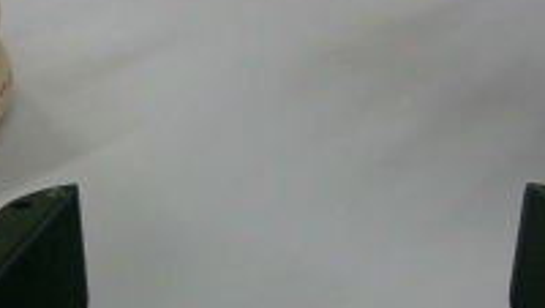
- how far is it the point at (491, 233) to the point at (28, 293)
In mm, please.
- 217 mm
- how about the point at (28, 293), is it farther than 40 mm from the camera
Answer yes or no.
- Yes
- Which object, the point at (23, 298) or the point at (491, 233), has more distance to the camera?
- The point at (491, 233)
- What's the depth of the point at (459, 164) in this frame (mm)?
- 284 mm
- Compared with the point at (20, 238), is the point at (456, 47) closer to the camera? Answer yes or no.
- No
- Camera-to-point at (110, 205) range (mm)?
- 231 mm
